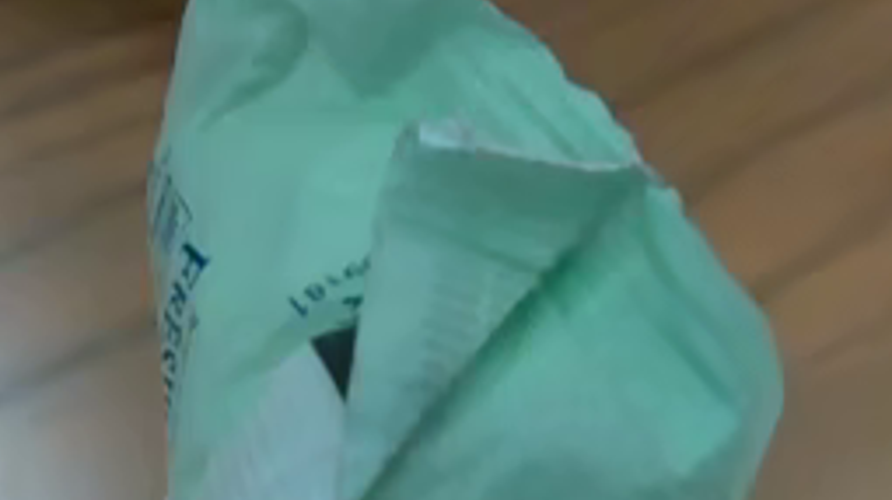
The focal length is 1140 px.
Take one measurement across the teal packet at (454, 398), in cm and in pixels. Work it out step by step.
Real size ~ 4.0 cm
Endpoints: (169, 398), (778, 398)
Size in pixels = 778 - 169 = 609 px
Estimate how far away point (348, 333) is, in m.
0.068
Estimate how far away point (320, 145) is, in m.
0.075
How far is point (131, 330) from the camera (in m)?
0.154
